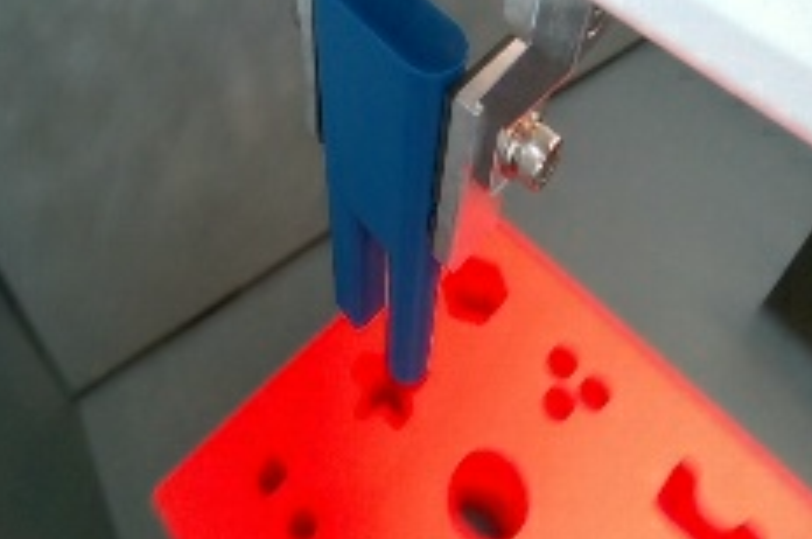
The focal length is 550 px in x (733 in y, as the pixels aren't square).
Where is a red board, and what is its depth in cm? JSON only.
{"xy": [554, 526], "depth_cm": 25.0}
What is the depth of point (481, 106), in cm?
10.5
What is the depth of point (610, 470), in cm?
26.4
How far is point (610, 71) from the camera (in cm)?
51.5
